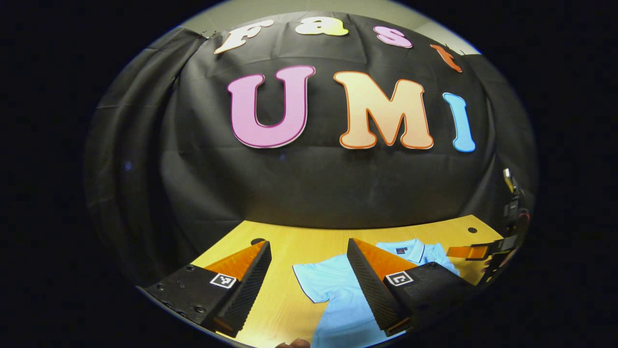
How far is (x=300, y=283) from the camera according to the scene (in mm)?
258

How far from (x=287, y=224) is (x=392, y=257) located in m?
0.47

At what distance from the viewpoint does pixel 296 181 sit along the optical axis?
18.79 inches

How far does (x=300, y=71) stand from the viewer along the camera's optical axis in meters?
0.38

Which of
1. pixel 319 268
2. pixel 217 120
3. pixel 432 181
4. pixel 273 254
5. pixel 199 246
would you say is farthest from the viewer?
pixel 199 246

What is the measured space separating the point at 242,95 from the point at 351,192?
1.694 ft

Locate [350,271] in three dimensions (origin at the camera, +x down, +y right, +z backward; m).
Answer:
(0.255, 0.100, -0.292)

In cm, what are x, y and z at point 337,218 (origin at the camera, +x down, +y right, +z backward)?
(16.0, 9.7, -49.2)

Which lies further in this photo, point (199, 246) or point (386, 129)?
point (199, 246)

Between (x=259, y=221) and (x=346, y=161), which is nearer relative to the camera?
(x=346, y=161)

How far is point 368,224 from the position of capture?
1.583ft

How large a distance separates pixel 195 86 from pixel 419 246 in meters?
1.09

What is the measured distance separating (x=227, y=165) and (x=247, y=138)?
0.13 metres

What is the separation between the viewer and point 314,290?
23.7 cm

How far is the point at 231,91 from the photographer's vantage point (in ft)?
1.40

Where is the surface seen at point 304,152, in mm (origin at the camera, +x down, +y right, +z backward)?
(-79, -12, -450)

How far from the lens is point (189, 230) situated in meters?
0.52

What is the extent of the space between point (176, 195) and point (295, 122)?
610mm

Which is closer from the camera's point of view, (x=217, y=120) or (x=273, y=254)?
(x=273, y=254)

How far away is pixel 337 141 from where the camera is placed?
430 mm

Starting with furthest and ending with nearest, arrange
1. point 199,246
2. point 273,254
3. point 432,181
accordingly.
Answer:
point 199,246
point 432,181
point 273,254

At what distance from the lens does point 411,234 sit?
0.41m

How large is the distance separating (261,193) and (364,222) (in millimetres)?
371
